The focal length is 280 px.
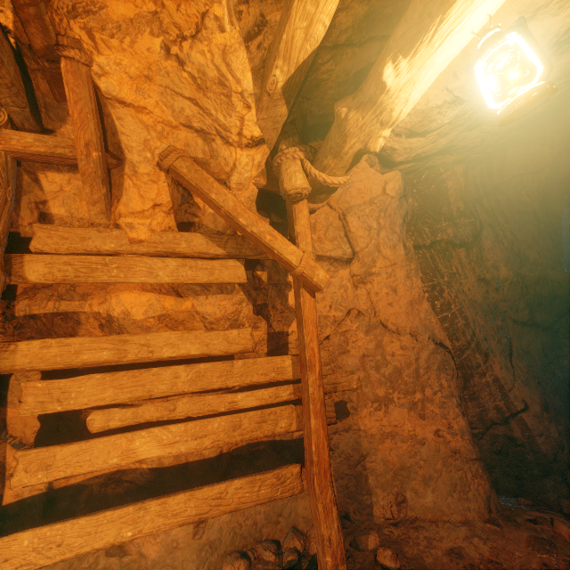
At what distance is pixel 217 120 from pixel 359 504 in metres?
4.35

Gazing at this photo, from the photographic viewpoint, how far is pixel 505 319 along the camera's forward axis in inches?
184

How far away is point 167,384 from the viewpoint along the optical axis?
2514 mm

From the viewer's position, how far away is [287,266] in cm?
280

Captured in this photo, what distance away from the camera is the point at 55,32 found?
1894 millimetres

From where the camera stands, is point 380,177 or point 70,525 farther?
point 380,177

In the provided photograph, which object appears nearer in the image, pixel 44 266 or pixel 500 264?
pixel 44 266

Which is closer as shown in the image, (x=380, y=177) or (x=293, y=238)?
(x=293, y=238)

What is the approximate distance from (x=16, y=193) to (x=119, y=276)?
117 centimetres

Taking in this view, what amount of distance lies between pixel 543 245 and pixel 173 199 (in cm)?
622

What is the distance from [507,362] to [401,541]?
9.57ft

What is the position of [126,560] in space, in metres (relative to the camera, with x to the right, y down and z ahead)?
(-1.53, 2.67, 2.76)

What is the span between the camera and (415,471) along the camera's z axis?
3340 mm

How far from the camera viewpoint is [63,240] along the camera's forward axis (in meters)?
2.48

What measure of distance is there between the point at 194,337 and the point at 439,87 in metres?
3.29

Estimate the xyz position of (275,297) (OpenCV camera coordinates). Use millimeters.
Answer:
(-115, 159, 3516)

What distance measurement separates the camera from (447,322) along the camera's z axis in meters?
4.05

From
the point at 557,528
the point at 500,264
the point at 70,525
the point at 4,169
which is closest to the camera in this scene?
the point at 70,525

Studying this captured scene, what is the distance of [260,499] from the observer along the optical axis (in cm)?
255

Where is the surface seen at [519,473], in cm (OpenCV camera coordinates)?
(314, 252, 381)

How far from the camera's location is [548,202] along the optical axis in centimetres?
552

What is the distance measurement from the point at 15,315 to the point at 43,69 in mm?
1994

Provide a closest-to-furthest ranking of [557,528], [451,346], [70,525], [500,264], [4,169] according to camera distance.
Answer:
1. [70,525]
2. [4,169]
3. [557,528]
4. [451,346]
5. [500,264]
